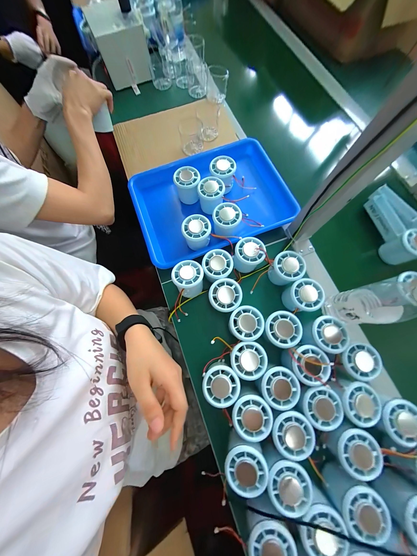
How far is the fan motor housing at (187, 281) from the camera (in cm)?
33.7
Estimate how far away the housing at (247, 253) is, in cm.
35.2
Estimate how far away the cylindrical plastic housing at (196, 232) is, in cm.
36.1
